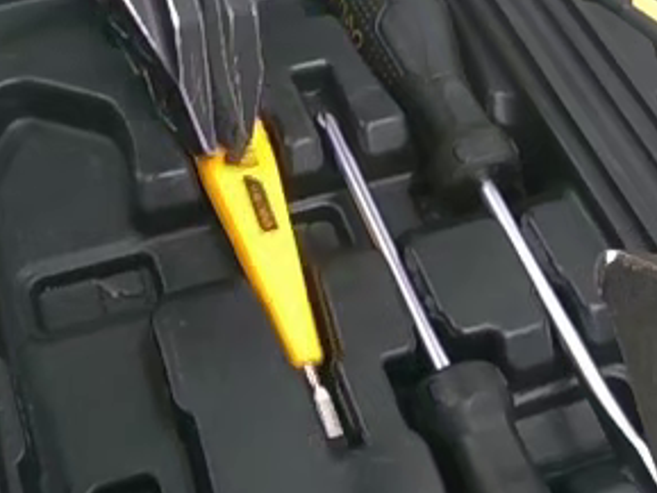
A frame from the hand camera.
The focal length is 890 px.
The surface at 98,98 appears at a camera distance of 21.0 cm.
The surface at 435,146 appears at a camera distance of 20.8 cm.
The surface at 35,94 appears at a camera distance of 21.3 cm.
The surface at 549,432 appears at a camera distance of 18.4 cm.
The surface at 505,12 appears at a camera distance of 22.4 cm.
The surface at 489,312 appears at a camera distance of 19.0 cm.
